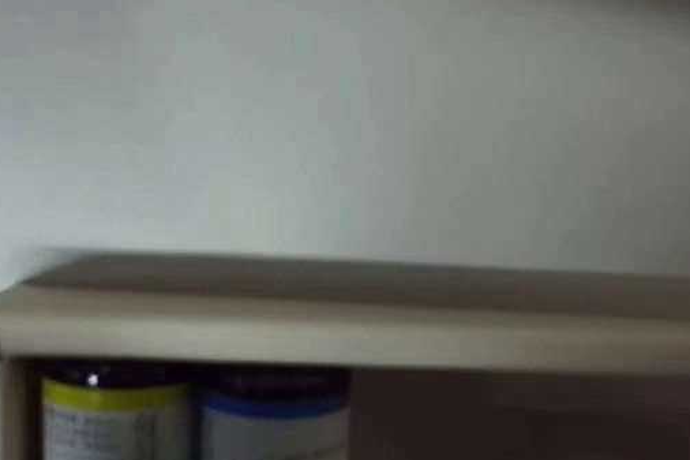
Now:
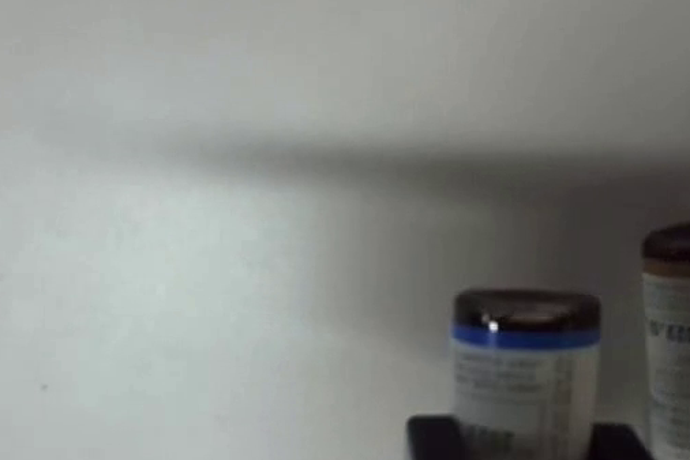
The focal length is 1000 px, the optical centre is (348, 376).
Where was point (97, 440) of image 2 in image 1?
out of view
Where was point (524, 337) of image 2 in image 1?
moved
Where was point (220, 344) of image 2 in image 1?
out of view
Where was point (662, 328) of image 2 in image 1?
moved
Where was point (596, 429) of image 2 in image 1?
on the gripper
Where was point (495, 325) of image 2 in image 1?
moved
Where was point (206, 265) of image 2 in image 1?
out of view
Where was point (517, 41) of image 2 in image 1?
out of view
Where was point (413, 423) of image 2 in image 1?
on the gripper
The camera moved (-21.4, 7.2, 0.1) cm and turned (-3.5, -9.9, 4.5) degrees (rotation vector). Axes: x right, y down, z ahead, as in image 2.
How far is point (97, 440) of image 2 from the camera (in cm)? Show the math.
Same point in image 1: out of view, so can't triangulate
Estimated depth ~ 23.4 cm
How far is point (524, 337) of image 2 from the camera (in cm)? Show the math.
Same point in image 1: it moved, so can't triangulate
Estimated depth ~ 15.5 cm
